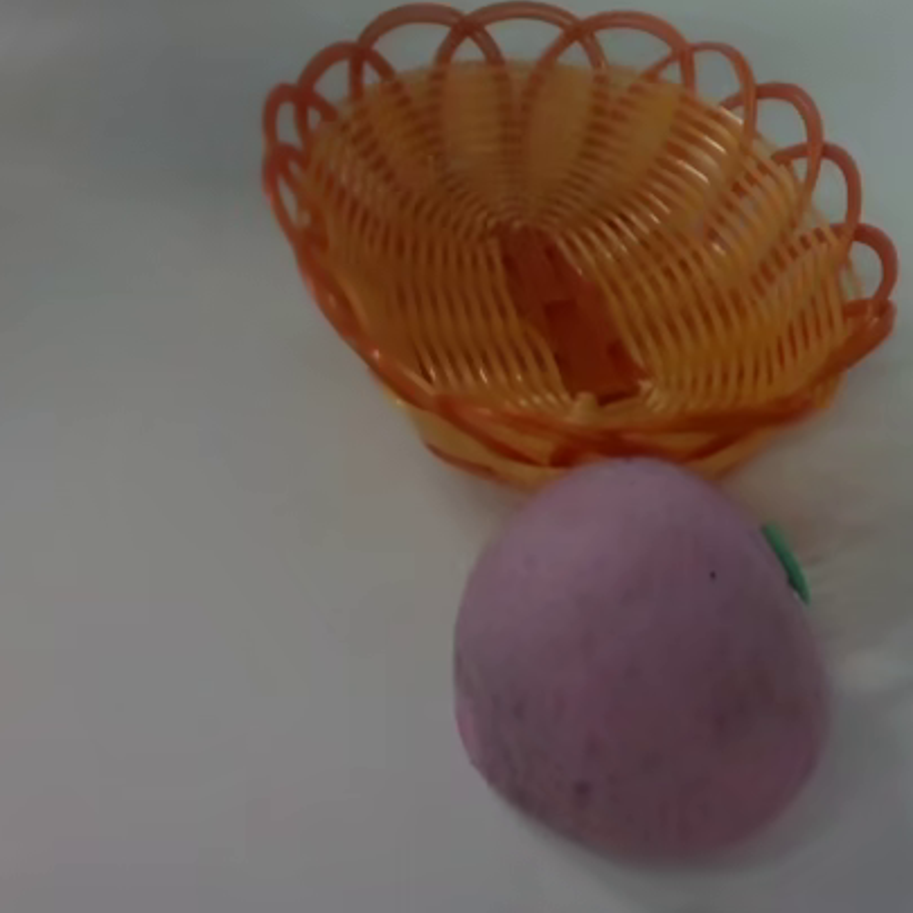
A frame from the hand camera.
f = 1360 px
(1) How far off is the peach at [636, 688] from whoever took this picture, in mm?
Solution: 207 millimetres.
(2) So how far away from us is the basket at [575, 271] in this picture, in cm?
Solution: 33.1 centimetres.
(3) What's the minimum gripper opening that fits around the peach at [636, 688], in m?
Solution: 0.065 metres.
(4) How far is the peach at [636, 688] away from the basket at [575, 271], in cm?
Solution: 14.4 centimetres.
